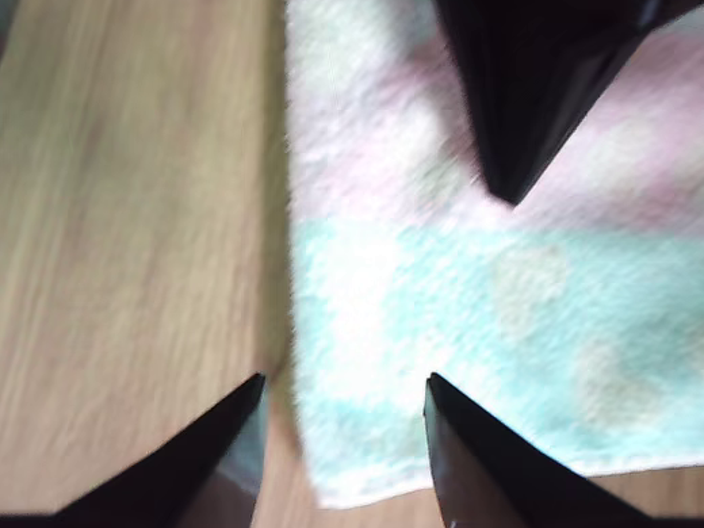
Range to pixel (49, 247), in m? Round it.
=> I'd estimate 0.18m.
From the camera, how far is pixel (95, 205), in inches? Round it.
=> 7in.
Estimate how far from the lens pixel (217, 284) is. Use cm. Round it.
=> 19cm from the camera.
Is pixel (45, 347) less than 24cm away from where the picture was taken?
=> yes
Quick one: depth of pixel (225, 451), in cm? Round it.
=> About 10cm.
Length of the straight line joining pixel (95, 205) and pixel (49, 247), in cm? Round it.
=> I'd say 2cm.
